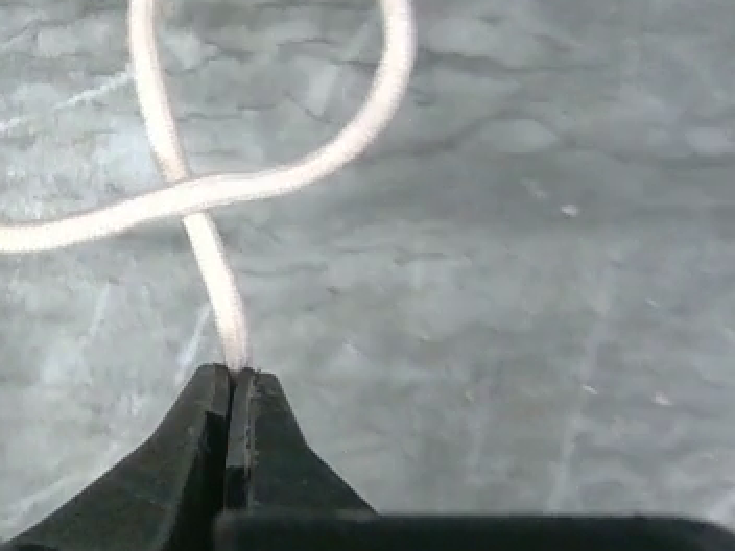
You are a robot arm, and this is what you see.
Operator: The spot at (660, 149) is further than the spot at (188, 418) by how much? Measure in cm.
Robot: about 7.9 cm
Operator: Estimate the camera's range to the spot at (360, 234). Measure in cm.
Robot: about 19.9 cm
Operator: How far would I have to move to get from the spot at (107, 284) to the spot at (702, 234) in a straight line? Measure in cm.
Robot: about 13.2 cm
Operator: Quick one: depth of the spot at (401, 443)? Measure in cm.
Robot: about 22.3 cm
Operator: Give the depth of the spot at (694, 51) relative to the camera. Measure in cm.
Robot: about 19.0 cm
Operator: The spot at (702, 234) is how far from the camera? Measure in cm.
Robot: about 20.7 cm
